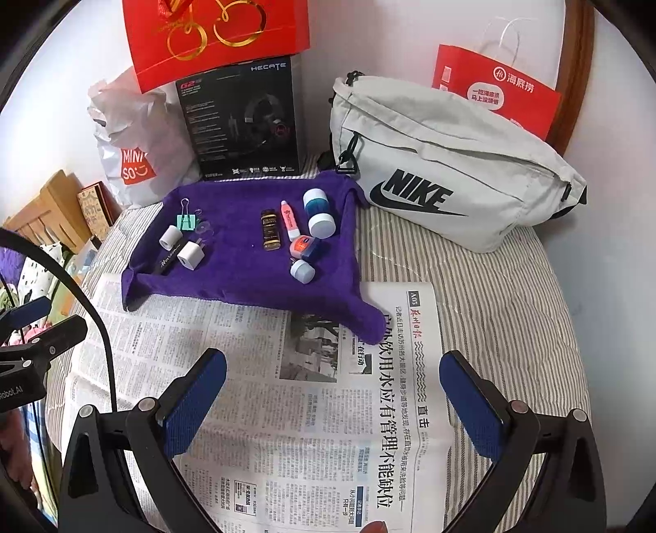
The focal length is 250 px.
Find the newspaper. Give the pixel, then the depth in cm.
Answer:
(286, 410), 22.6 cm

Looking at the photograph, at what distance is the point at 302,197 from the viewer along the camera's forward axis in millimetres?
391

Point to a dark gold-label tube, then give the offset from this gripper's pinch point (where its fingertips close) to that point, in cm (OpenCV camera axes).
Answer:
(271,229), offset (-9.0, -10.7, 22.0)

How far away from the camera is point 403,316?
0.280 metres

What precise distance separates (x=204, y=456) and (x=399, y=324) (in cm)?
26.3

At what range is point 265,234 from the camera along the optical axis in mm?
344

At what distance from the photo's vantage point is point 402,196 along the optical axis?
13.17 inches

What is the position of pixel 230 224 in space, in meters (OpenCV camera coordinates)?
(-0.164, -0.087, 0.372)

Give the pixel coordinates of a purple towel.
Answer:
[242,279]

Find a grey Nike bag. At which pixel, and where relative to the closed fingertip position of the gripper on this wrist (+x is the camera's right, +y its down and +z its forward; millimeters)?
[446,172], offset (146, -174, 154)

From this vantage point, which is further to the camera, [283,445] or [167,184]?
[167,184]

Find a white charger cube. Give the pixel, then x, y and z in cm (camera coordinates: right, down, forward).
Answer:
(191, 256), at (-19.5, -3.2, 30.9)

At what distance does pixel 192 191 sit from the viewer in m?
0.394

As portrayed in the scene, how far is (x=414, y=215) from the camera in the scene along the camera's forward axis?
35.1 cm

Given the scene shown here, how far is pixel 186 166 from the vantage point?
0.414 m

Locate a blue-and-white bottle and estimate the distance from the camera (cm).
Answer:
[319, 213], 33.6 cm

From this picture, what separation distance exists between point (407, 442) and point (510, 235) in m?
0.387

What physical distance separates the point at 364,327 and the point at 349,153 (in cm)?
23.8

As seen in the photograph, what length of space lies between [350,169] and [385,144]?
0.210 feet

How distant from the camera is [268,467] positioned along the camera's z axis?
0.188 m

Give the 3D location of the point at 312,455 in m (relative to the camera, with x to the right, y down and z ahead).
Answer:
(-0.020, 0.166, 0.195)

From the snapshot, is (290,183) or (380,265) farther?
(290,183)

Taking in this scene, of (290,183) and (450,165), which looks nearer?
(450,165)
